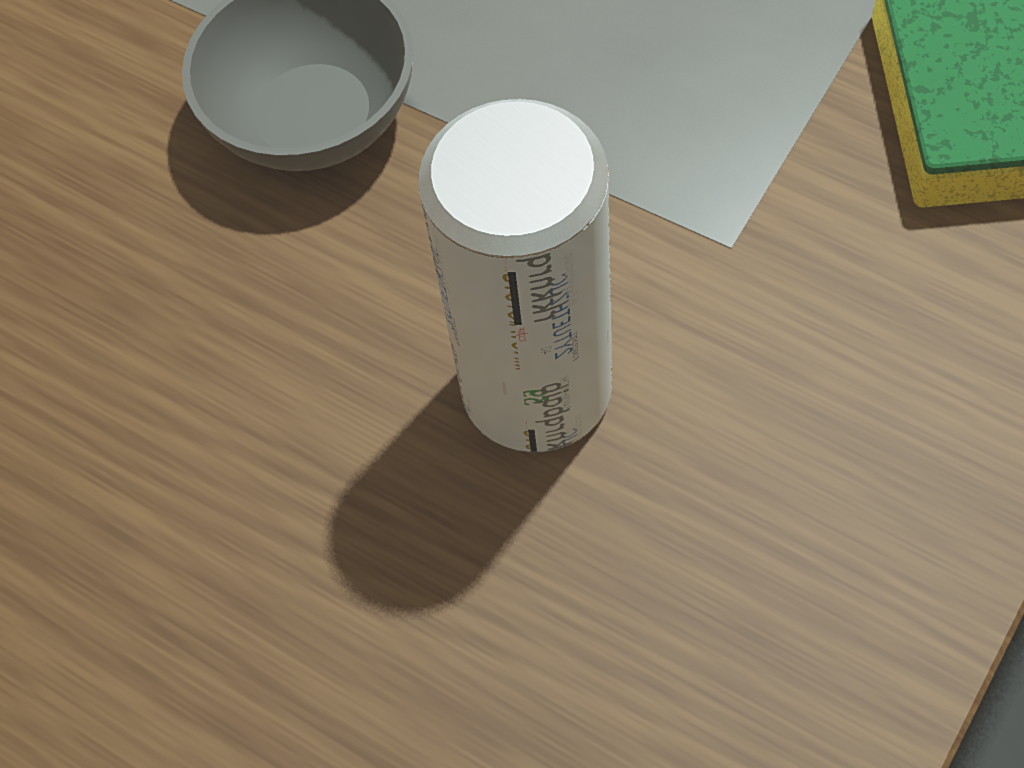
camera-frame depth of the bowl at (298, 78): Approximately 23.9 inches
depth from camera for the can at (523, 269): Approximately 16.6 inches
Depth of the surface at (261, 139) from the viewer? Approximately 23.4 inches
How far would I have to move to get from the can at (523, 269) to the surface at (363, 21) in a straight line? Approximately 8.6 inches
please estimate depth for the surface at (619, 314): Approximately 21.8 inches
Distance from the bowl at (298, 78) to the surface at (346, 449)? Approximately 6.4 inches
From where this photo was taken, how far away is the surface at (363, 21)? Approximately 23.6 inches
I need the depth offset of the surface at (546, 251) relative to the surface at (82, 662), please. Approximately -3.6 inches
